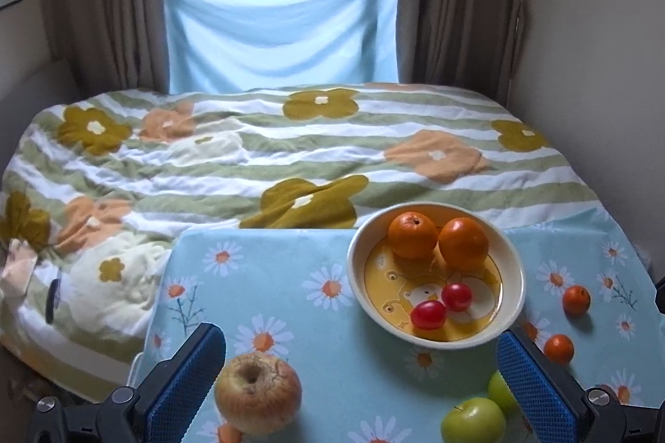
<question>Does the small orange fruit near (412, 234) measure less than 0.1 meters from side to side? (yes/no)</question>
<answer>yes</answer>
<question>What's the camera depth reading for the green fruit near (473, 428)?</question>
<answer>0.205 meters</answer>
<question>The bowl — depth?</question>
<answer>0.379 meters</answer>
